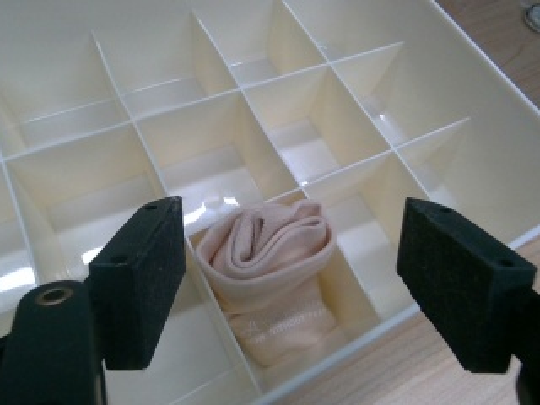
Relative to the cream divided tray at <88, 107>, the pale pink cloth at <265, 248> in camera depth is closer.
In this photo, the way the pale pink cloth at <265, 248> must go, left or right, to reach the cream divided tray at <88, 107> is left.
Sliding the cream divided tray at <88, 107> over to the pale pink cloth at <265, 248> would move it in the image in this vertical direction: down.
